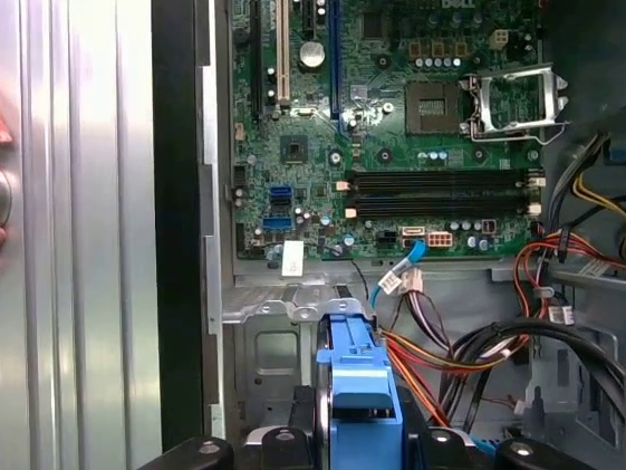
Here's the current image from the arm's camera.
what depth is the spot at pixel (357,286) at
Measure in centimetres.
The spot at pixel (357,286) sits about 36 centimetres away.

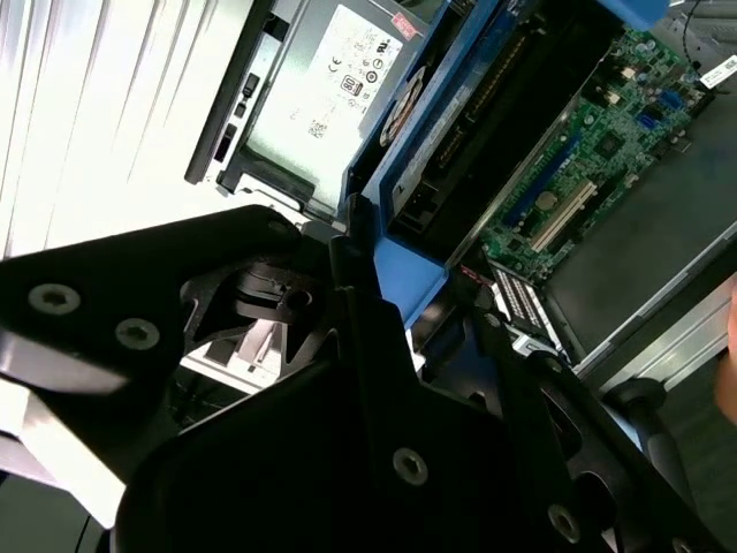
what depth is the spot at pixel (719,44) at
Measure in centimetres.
The spot at pixel (719,44) sits about 37 centimetres away.

